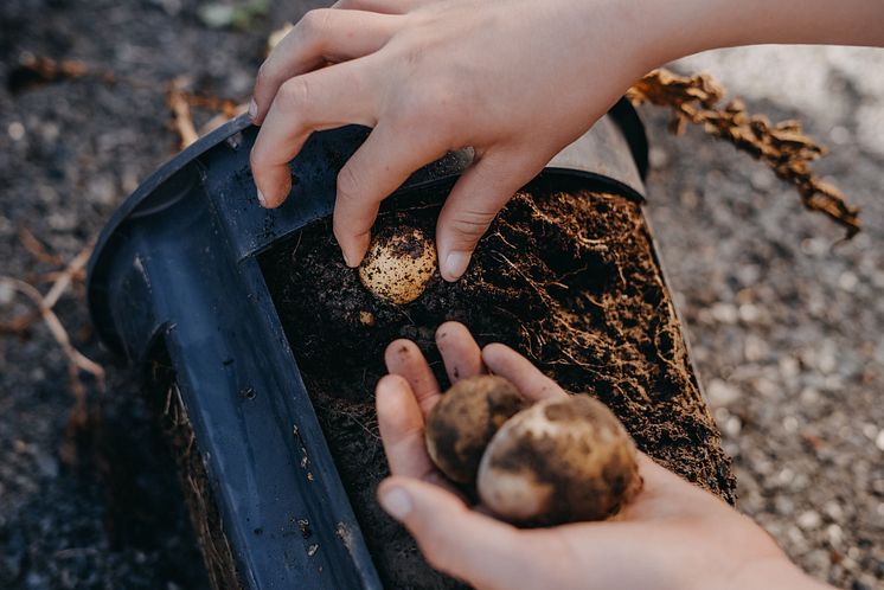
The dirt-covered potato seen at (x=559, y=463) lies at roughly 0.358 meters from the camera.
The range from the camera to the dry stalk seen at (x=748, y=138) is 0.523 meters.
The estimated depth of the rounded pot lip from the camera is 0.428 meters.
